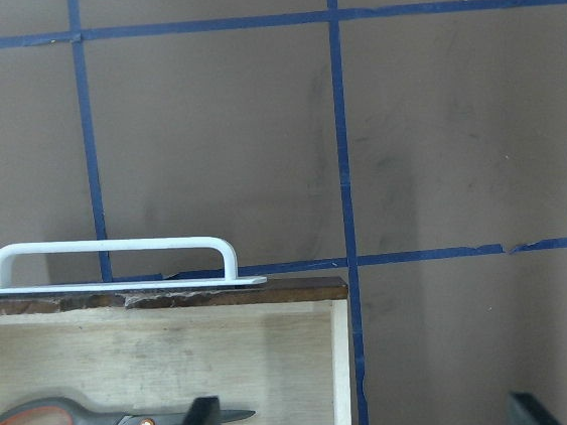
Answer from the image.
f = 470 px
Given the wrist camera frame, should the end effector be moved up or down to point directly at the scissors located at 41,424? down
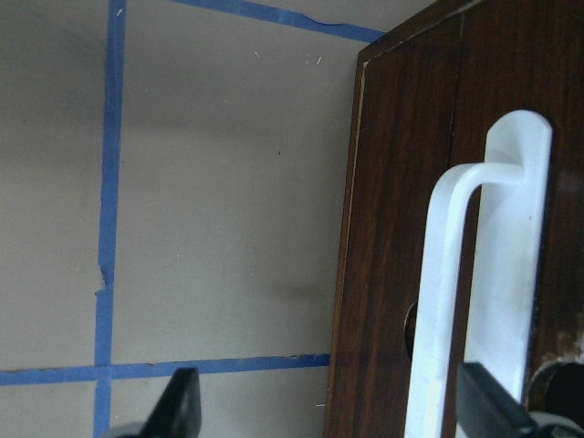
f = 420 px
Given the wrist camera frame, should the end effector be moved up or down to point directly at the handle located at 512,172? up
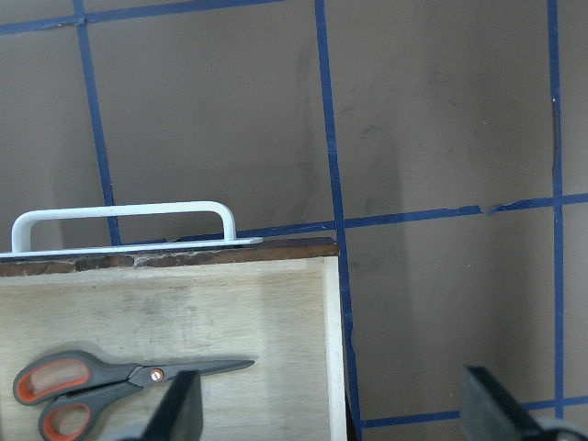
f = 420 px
Given the wrist camera frame, should the end effector be moved up or down to point directly at the scissors located at 84,383? down
